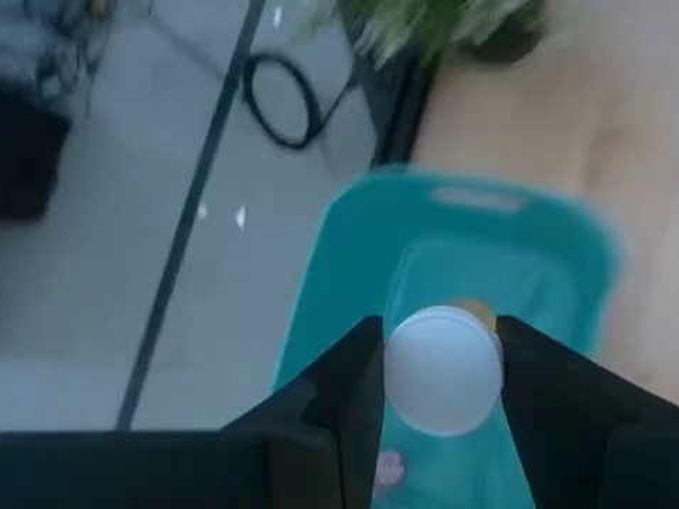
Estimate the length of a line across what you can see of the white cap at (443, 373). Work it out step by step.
Physical span ≈ 2.6 cm
Endpoints: (443, 306), (443, 436)
Span in the image = 436 - 306 = 130 px
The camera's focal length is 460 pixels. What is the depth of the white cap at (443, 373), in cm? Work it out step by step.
Depth = focal length · physical span / span in the image = 460 · 2.6 / 130 = 9.2 cm
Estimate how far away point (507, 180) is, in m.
0.285
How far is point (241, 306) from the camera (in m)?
1.388
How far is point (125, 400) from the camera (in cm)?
149.4
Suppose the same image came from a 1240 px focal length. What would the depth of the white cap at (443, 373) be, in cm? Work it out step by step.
Depth = focal length · physical span / span in the image = 1240 · 2.6 / 130 = 24.8 cm
